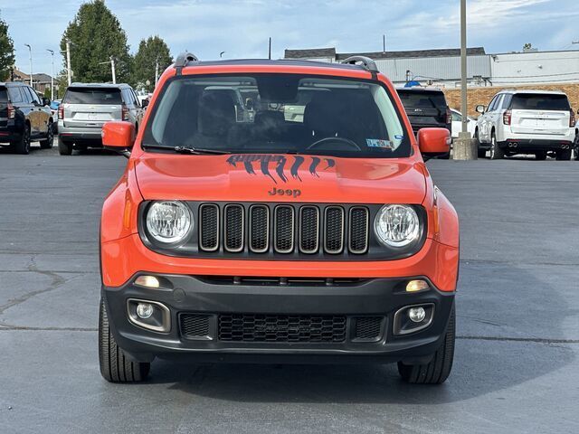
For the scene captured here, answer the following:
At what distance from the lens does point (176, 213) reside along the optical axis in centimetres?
526

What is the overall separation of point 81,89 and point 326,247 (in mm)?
23135

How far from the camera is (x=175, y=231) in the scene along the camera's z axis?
526 centimetres

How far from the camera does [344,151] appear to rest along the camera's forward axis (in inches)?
244

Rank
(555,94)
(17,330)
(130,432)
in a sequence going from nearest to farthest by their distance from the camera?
(130,432) < (17,330) < (555,94)

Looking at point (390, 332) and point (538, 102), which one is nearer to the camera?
point (390, 332)

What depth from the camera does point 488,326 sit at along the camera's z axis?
7.61 m

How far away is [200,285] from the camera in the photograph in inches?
200

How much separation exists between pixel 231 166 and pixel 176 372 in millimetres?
1299

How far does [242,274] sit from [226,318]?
237 mm

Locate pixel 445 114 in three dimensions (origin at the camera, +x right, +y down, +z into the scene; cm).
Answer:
(401, -264, 2856)

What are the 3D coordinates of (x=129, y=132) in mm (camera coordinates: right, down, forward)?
(-950, -503, 6617)

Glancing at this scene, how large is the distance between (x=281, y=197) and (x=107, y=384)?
5.01 feet

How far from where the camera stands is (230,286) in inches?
200

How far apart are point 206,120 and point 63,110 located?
2123cm

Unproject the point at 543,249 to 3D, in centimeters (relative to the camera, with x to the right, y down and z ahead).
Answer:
(266, 34, 1165)

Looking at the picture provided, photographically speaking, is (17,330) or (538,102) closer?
(17,330)

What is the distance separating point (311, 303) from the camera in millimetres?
5090

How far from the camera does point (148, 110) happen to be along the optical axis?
6.46m

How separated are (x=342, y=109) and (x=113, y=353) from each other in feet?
6.51

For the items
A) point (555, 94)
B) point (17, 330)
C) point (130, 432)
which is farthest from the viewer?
point (555, 94)

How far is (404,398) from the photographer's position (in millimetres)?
5691
